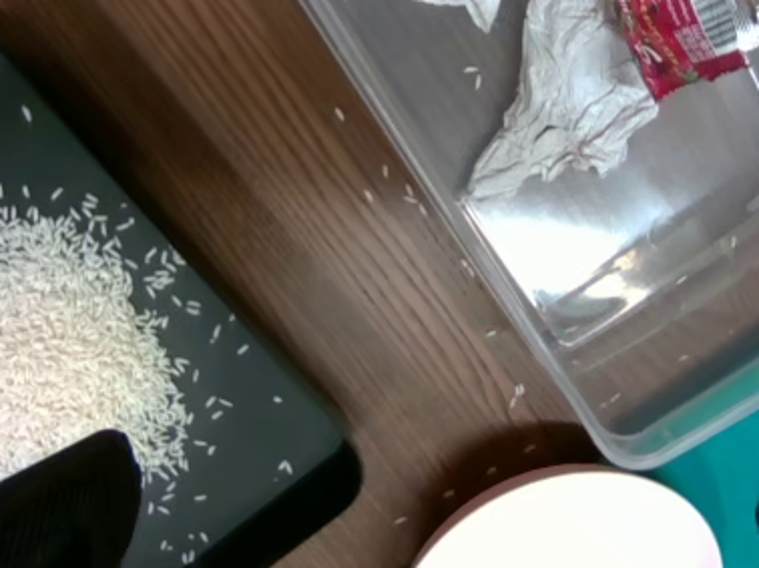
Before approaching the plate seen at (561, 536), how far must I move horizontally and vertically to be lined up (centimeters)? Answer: Move 6.2 cm right and 24.1 cm down.
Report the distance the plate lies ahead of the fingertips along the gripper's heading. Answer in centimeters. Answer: About 18.4 cm along the axis.
